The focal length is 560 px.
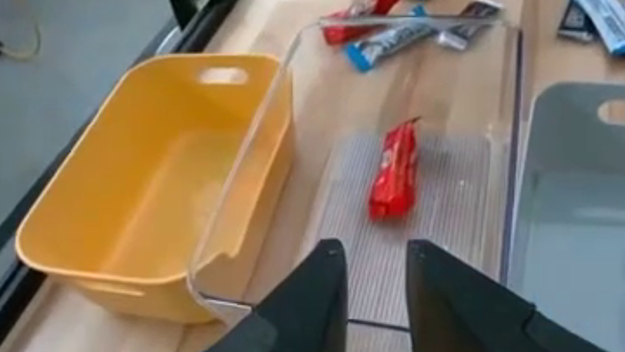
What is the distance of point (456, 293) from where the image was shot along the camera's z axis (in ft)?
0.263

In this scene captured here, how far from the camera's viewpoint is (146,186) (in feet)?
1.533

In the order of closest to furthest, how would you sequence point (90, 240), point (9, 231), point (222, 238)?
point (222, 238) < point (90, 240) < point (9, 231)

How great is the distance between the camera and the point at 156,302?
1.130ft

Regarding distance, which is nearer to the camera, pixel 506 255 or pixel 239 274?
pixel 506 255

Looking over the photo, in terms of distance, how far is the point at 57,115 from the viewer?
2.119 metres

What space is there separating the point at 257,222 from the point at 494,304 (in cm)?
31.6

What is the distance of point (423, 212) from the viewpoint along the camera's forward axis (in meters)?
0.404

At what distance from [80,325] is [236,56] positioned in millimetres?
229

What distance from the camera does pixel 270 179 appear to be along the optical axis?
0.404 m

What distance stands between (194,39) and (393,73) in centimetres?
22.1

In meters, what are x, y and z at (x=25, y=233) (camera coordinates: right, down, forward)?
(-0.183, 0.036, 0.361)

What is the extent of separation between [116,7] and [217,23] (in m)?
2.200

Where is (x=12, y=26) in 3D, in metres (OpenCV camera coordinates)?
(-1.417, -0.706, 2.656)

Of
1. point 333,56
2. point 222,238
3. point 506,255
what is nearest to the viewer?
point 506,255

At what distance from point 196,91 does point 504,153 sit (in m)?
0.256

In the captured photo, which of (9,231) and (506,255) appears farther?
(9,231)

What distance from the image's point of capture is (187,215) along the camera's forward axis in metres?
0.445

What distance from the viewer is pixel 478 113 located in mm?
457

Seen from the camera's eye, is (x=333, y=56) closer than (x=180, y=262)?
No

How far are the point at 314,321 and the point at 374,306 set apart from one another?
301mm

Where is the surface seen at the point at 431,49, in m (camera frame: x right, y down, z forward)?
(0.113, -0.119, 0.524)

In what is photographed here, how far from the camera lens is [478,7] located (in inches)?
21.57
